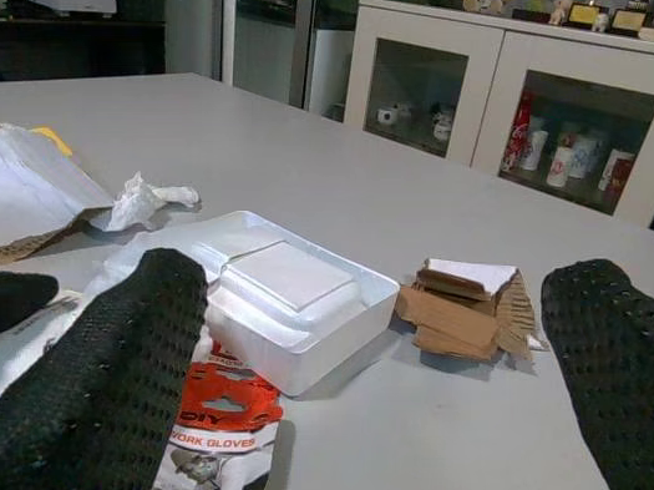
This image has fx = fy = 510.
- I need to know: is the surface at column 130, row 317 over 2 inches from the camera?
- yes
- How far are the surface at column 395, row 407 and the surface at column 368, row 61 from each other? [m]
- 0.994 meters
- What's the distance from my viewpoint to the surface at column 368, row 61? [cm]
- 112.7 centimeters
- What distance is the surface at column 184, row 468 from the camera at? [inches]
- 8.7 inches
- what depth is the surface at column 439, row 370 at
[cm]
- 30.2 centimeters
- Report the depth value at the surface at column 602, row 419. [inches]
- 3.2 inches
